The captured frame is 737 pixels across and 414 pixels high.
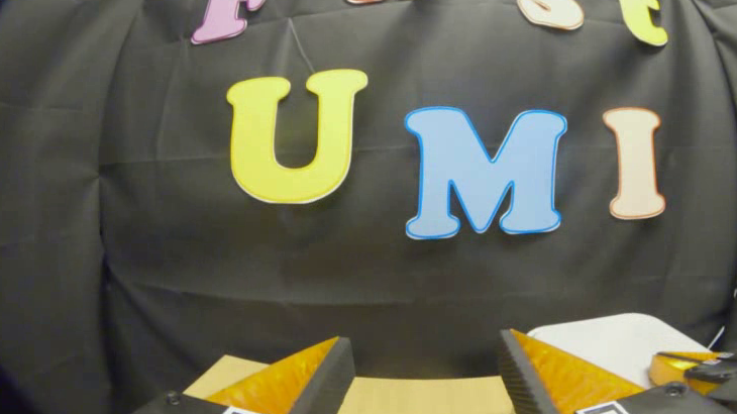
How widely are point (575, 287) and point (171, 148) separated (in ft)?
3.905

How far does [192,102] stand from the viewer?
78.1 cm

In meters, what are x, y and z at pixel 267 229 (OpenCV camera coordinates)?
(-0.255, 0.065, 0.780)

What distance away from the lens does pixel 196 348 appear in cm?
84.8

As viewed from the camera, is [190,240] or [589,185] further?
[190,240]

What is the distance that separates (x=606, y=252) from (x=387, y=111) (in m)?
0.707

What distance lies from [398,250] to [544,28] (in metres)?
0.772

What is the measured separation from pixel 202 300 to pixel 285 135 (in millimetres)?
577

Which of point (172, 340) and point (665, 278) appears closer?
point (665, 278)

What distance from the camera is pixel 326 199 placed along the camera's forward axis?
2.496 ft

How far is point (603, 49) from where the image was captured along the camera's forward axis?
2.034 ft

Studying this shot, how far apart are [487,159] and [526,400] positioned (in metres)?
0.690

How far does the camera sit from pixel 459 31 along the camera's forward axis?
68.2cm

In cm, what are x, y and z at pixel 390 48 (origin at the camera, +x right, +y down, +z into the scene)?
(4.1, -44.3, 71.3)

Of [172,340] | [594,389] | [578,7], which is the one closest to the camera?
[594,389]

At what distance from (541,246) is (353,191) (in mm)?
483

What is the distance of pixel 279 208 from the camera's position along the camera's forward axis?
773 millimetres

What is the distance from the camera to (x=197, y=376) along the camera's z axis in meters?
0.857

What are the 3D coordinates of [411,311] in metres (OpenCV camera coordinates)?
(0.099, 0.296, 0.760)

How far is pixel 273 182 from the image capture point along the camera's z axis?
2.497ft

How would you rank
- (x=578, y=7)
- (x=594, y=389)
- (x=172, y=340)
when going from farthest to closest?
(x=172, y=340)
(x=578, y=7)
(x=594, y=389)

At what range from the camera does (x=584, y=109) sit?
0.653 meters

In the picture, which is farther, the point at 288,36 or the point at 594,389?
the point at 288,36
